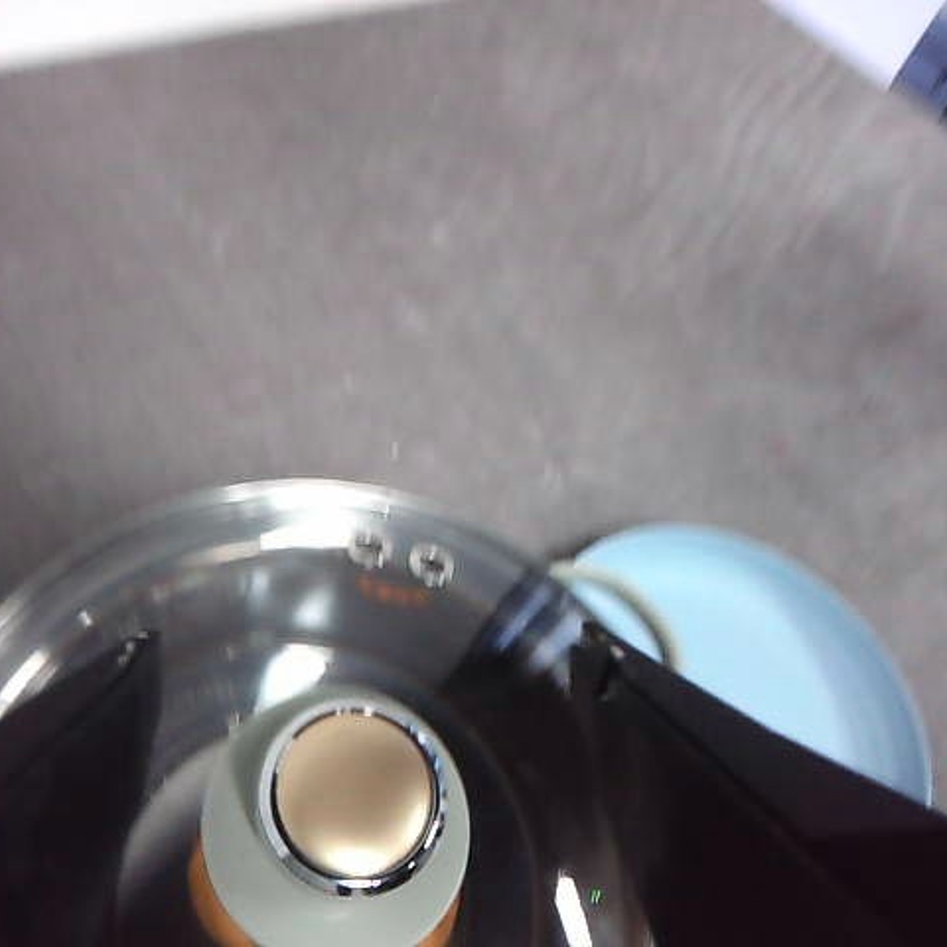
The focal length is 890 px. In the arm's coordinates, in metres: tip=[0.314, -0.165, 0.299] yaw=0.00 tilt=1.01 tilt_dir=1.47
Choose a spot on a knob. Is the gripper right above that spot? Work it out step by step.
Knob: at (356, 796)
Spot straight below the gripper: (312, 831)
Error right in the picture ≈ 0.010 m
Error up in the picture ≈ 0.008 m
Picture right, in the arm's axes = (cos(yaw), sin(yaw)) = (cos(0.00), sin(0.00)) = (1.000, 0.000)
Picture up, in the arm's axes = (-sin(yaw), cos(yaw)) = (0.000, 1.000)
Move = error right · picture right + error up · picture up = 0.010 · (1.000, 0.000) + 0.008 · (0.000, 1.000) = (0.010, 0.008) m
Goal = tip + move = (0.314, -0.165) + (0.010, 0.008) = (0.324, -0.157) m
Length of the move = √(0.010² + 0.008²) = 0.013 m
Lined up (within 0.02 m)? 0.013 < 0.02, so yes
